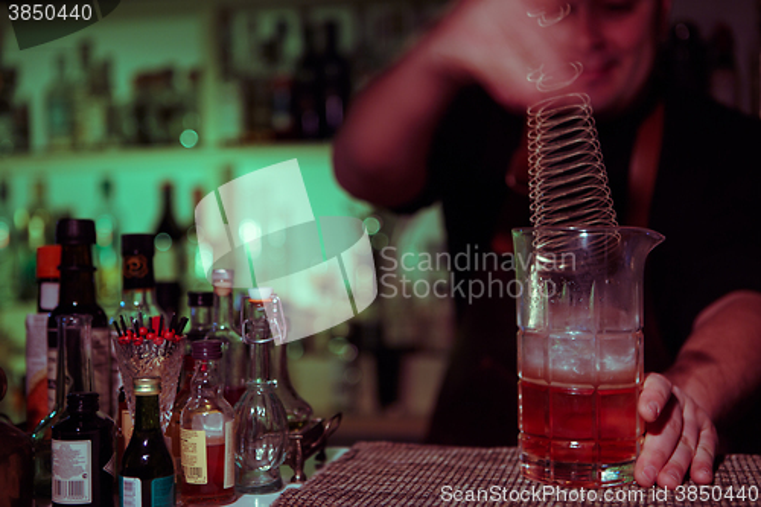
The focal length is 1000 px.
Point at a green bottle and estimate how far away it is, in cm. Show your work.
Position in the image: (146, 454)
Edge pixels: (146, 506), (148, 378)
Size in pixels = √((148 − 146)² + (506 − 378)²) = 128 px
Physical size ≈ 11.5 cm
Distance from the camera = focal length × physical size / size in pixels = 1000 × 11.5 / 128 = 89.8 cm
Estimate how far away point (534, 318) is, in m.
0.99
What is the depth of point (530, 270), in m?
1.00
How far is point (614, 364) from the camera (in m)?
0.96
